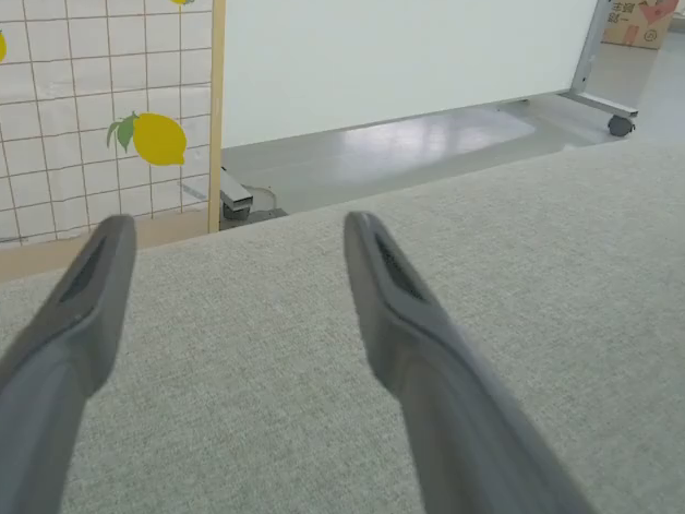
closer one (pixel (118,84), pixel (301,237)) ... Pixel (301,237)
closer to viewer pixel (81,121) vs pixel (603,335) ... Pixel (603,335)
pixel (296,385) distance to camera ... 206 mm
estimated depth of pixel (536,396) ... 223 mm
depth reading for pixel (393,135) ... 1407 mm
Euclidean pixel (301,237)–pixel (603,335) ... 147 mm
